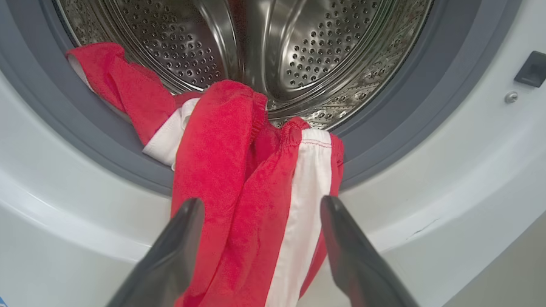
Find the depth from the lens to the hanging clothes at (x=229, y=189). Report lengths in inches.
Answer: 8.6 inches
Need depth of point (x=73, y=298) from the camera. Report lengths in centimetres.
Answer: 30.1 centimetres
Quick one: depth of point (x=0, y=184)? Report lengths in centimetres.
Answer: 22.1 centimetres
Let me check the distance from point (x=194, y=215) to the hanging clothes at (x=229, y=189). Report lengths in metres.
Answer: 0.128 metres
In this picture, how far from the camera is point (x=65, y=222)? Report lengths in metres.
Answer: 0.248 metres
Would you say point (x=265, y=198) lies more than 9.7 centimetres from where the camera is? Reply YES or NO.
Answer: YES
